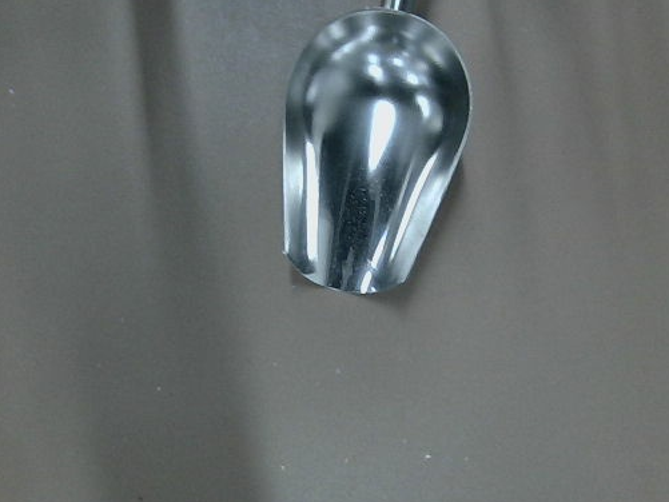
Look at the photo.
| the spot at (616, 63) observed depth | 365 mm |
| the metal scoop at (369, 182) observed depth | 332 mm |
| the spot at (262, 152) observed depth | 358 mm |
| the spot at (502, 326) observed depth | 351 mm |
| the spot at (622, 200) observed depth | 358 mm |
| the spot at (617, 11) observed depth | 368 mm |
